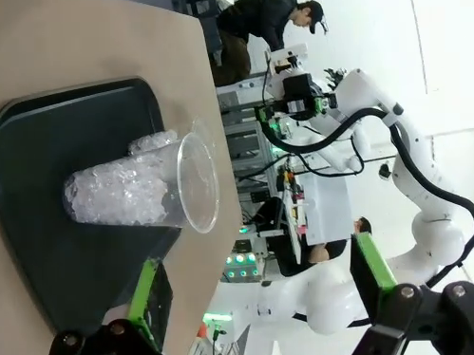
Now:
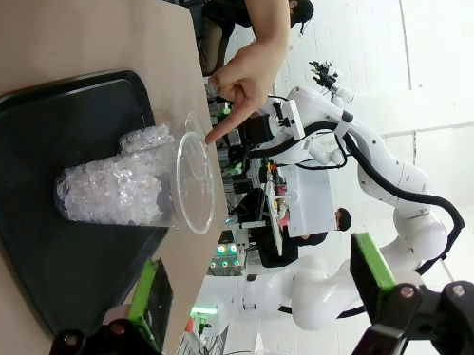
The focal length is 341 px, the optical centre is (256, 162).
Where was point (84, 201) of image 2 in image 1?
[90, 203]
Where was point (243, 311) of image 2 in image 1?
[258, 317]
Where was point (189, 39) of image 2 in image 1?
[199, 48]
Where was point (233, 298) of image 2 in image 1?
[247, 304]
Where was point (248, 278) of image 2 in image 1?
[262, 284]
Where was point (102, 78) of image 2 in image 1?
[110, 85]
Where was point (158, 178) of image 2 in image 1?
[163, 180]
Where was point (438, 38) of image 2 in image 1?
[452, 41]
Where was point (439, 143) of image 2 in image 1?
[456, 147]
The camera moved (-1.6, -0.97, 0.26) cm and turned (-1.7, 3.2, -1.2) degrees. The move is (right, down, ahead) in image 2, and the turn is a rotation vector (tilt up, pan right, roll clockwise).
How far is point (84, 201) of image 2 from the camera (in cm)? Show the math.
In image 1: (90, 203)
Lens distortion: too large to triangulate
Depth: about 29.1 cm
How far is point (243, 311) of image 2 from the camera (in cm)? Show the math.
In image 1: (258, 317)
Lens distortion: too large to triangulate
Depth: about 85.6 cm
